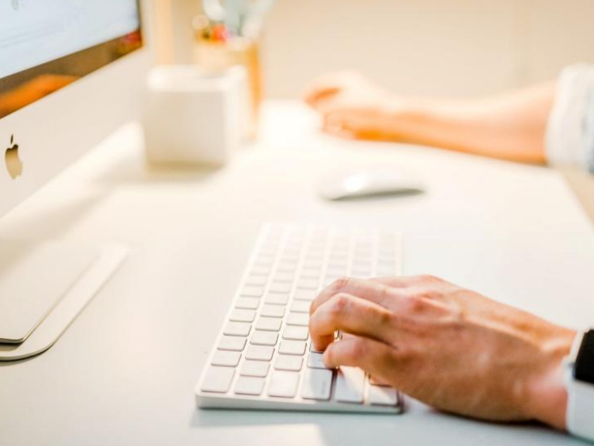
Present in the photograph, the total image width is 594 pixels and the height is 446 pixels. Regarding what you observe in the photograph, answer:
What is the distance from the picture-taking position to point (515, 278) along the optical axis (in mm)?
585

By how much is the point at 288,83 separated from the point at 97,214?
0.80 meters

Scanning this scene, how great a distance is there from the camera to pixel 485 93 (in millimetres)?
1420

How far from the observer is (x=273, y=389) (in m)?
0.42

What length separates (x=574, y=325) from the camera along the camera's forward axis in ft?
1.66

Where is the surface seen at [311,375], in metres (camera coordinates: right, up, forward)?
(0.01, -0.10, 0.43)

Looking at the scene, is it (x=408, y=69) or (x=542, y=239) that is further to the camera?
(x=408, y=69)

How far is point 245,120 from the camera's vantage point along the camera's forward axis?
100 cm

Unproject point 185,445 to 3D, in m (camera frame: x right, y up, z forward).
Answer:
(-0.06, -0.13, 0.39)

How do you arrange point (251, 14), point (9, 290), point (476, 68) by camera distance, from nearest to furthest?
1. point (9, 290)
2. point (251, 14)
3. point (476, 68)

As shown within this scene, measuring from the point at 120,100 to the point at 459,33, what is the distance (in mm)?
854

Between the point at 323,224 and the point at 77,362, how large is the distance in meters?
0.31

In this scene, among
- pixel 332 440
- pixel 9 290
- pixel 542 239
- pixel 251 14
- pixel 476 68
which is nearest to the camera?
pixel 332 440

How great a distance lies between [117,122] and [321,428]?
477mm

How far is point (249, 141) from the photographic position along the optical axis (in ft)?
3.34

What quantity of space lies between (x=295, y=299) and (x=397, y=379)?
0.13m

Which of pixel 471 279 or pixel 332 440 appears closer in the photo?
pixel 332 440

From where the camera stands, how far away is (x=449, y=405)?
40 centimetres

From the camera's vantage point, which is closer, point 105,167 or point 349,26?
point 105,167

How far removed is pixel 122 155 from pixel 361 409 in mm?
640

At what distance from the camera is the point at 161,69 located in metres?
1.02

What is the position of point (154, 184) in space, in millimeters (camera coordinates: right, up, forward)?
(-175, 47, 830)

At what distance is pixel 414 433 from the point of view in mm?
390
